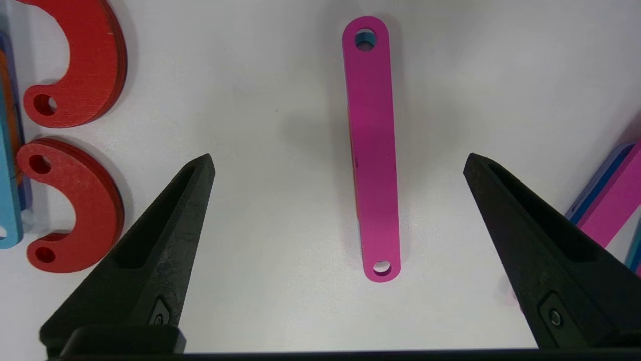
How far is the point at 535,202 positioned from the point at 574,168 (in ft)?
0.344

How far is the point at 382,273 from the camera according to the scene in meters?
0.175

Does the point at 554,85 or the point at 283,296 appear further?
the point at 283,296

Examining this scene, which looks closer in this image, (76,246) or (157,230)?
(157,230)

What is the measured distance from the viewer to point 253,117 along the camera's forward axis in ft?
0.510

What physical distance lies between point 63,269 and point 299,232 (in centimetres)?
12.8

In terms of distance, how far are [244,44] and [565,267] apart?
0.461 ft

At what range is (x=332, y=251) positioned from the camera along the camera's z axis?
17.9cm

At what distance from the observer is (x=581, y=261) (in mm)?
76

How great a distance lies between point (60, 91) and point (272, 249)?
12.4 cm

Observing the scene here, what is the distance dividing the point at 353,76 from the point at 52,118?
138mm

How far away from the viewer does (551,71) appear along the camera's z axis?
0.497ft

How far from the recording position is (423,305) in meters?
0.191

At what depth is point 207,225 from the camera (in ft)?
0.567

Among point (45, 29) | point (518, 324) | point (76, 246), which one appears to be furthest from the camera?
point (518, 324)

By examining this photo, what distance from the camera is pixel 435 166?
165 millimetres

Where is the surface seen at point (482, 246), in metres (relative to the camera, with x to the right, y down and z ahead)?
(0.092, 0.038, 0.180)

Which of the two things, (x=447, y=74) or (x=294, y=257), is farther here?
(x=294, y=257)

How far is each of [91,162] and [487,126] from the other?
0.196m

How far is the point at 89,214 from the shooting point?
16.1 centimetres

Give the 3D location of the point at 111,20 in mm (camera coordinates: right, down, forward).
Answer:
(-88, -67, 137)

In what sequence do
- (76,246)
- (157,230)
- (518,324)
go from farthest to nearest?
(518,324)
(76,246)
(157,230)

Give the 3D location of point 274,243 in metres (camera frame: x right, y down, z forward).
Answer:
(-0.023, 0.036, 0.177)
